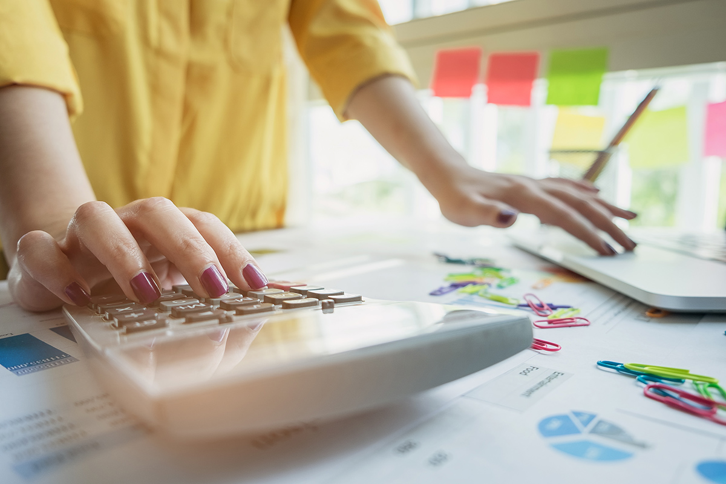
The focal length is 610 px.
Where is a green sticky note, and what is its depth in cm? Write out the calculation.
Pixel: (576, 76)
Endpoints: (549, 104), (604, 48)
Apparent size = sqrt((604 - 549)^2 + (104 - 48)^2) = 78 px
Actual size ≈ 9.6 cm
Depth = focal length * actual size / apparent size = 610 * 9.6 / 78 = 75.1 cm
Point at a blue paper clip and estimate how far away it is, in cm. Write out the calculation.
Pixel: (636, 374)
Endpoints: (598, 362), (683, 382)
Apparent size = sqrt((683 - 598)^2 + (382 - 362)^2) = 87 px
Actual size ≈ 3.4 cm
Depth = focal length * actual size / apparent size = 610 * 3.4 / 87 = 23.8 cm
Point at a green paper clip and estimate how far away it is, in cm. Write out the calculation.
Pixel: (670, 372)
Endpoints: (623, 365), (718, 380)
Apparent size = sqrt((718 - 623)^2 + (380 - 365)^2) = 96 px
Actual size ≈ 3.6 cm
Depth = focal length * actual size / apparent size = 610 * 3.6 / 96 = 22.9 cm
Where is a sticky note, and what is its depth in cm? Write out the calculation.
Pixel: (659, 139)
Endpoints: (630, 166), (685, 115)
Apparent size = sqrt((685 - 630)^2 + (166 - 115)^2) = 75 px
Actual size ≈ 9.8 cm
Depth = focal length * actual size / apparent size = 610 * 9.8 / 75 = 79.7 cm
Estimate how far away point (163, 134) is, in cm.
63.5
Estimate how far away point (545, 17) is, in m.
0.734
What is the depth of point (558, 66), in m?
0.748
